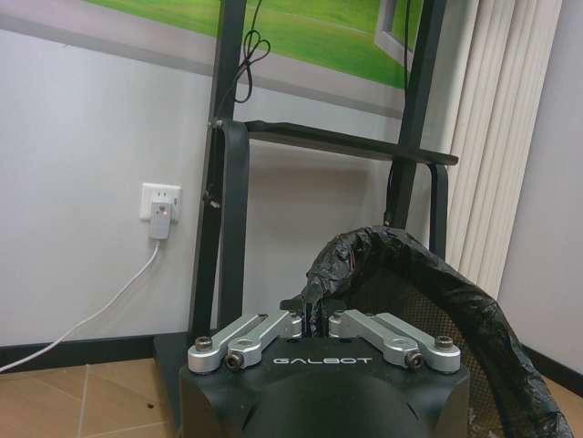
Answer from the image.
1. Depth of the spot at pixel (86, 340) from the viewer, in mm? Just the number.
823
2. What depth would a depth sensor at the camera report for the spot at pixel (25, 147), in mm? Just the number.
702
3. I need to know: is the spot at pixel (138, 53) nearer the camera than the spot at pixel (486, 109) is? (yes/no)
Yes.
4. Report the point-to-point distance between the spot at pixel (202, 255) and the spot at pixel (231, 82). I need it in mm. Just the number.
356
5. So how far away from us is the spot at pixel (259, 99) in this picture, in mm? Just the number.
878
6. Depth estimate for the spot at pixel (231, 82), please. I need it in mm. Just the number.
705
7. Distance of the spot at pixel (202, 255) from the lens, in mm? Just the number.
754
